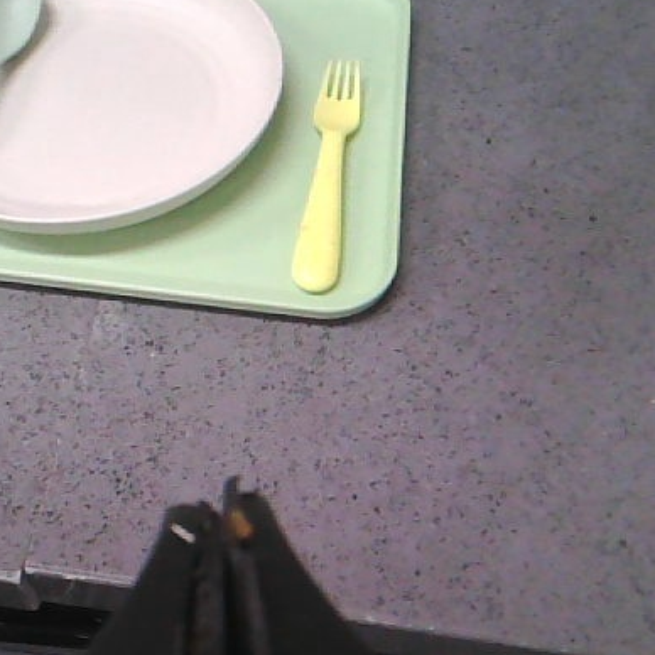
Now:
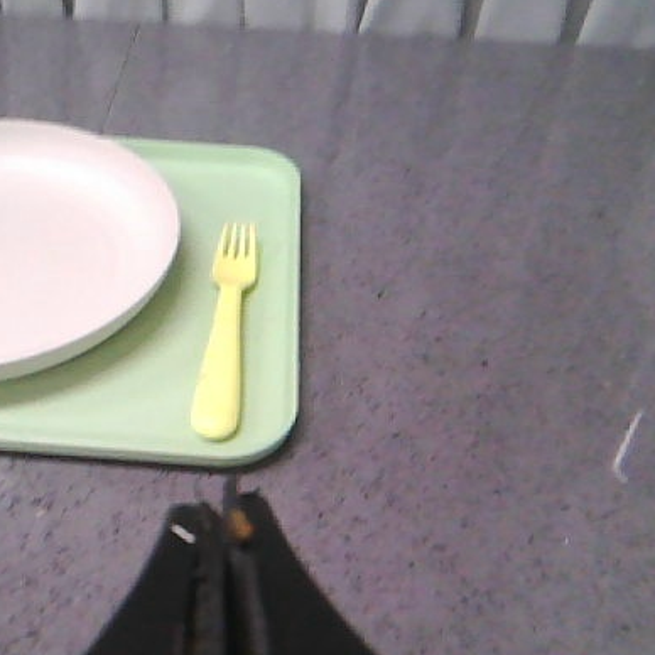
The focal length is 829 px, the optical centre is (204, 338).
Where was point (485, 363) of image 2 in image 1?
[592, 218]
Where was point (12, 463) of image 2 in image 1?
[125, 306]
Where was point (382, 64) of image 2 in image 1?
out of view
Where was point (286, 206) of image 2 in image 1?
[395, 40]
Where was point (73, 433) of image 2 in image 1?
[181, 279]
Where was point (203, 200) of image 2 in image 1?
[308, 31]
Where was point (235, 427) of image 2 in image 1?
[334, 281]
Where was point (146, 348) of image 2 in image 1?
[248, 196]
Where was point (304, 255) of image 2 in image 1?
[412, 96]
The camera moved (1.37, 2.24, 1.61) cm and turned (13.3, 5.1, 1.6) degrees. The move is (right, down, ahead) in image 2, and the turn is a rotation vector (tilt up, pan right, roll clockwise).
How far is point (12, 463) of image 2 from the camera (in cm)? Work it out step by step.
In image 1: (125, 306)
Lens distortion: small
With the camera's turn undone = (125, 306) rotated by (-13.3, -5.1, -1.6) degrees = (49, 505)
Shift in y = 505 - 463 = 42 px
Pixels from centre = 505 - 338 = 167 px
Depth = (focal length * move down - pixels from centre * move ahead) / shift = (829 * 2.24 - 167 * 1.61) / 42 = (1856.96 - 268.87) / 42 = 1588.09 / 42 = 37.8 cm
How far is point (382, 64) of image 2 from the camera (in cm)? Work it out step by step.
In image 1: out of view, so can't triangulate
Estimated depth ~ 68.0 cm
